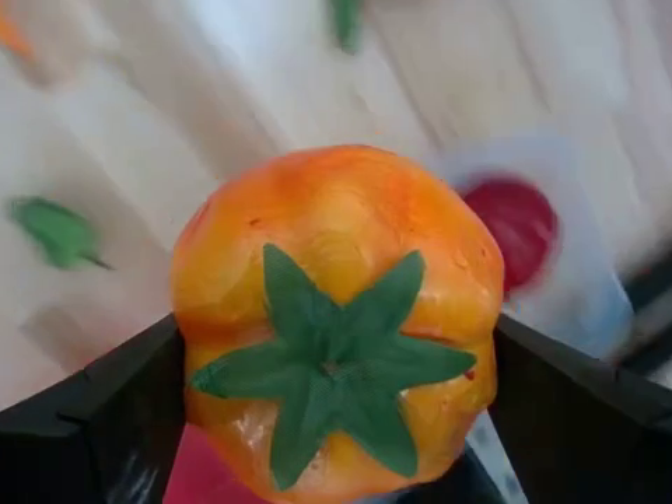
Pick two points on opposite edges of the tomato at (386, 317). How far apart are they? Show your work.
True size ≈ 6.0 cm
Opposite edges: (186, 344), (500, 303)
Size in pixels = √((500 - 186)² + (344 - 303)²) = 317 px
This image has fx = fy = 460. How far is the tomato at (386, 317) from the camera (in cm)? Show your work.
Distance = focal length × true size / size in pixels = 460 × 6.0 / 317 = 8.7 cm
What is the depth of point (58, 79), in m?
0.21
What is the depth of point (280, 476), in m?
0.08
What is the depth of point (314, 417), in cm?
7.8
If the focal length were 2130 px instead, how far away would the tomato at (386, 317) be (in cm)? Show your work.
Distance = focal length × true size / size in pixels = 2130 × 6.0 / 317 = 40.3 cm
